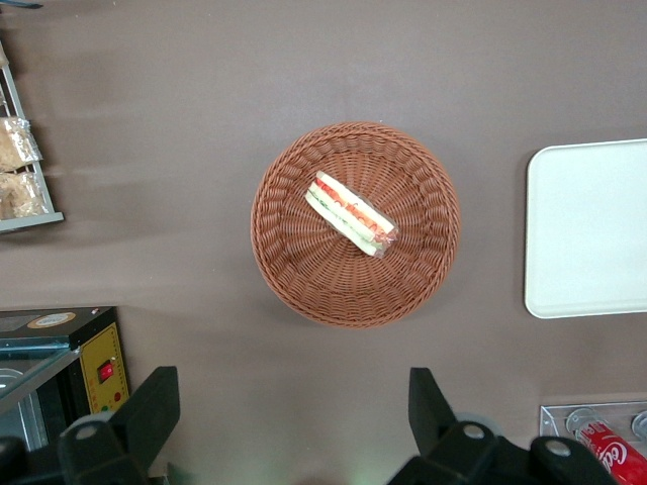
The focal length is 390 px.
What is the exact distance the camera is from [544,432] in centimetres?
66.6

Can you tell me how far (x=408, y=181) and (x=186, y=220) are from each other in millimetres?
345

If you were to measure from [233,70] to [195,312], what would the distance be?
37.9 cm

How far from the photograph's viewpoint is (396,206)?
0.586m

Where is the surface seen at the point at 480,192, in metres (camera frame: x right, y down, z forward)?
(0.232, -0.083, 0.588)

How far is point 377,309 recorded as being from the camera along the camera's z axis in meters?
0.591

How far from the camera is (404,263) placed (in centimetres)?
60.1

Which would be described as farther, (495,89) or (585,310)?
(585,310)

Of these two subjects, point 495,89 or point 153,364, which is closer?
point 495,89

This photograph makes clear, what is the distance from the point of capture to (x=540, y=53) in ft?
1.795

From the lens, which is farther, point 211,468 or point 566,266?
point 211,468

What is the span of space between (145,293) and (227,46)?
0.401 m

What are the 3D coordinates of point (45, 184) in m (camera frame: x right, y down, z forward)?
(-0.432, -0.098, 0.600)

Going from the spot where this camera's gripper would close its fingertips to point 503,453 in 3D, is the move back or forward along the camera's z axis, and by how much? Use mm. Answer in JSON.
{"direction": "back", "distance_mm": 63}

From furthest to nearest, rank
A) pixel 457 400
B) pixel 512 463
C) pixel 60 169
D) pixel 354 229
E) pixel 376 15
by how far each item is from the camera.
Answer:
1. pixel 457 400
2. pixel 60 169
3. pixel 376 15
4. pixel 354 229
5. pixel 512 463

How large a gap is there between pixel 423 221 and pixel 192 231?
355mm

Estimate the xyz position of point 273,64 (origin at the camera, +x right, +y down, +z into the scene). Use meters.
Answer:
(-0.076, -0.263, 0.560)

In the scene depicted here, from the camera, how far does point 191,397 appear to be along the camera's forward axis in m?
0.671

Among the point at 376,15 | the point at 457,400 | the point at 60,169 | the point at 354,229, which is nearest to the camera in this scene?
the point at 354,229

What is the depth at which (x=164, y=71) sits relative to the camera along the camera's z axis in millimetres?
566

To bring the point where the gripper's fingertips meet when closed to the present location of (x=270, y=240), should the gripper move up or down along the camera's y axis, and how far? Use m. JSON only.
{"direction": "up", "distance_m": 0.062}

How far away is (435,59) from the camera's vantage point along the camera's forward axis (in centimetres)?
55.3

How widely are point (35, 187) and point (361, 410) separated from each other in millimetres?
618

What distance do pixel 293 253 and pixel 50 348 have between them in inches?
13.85

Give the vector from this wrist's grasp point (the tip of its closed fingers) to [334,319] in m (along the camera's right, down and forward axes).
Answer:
(0.024, 0.054, 0.418)

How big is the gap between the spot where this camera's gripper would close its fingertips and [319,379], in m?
0.523

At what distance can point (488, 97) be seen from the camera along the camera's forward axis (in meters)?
0.561
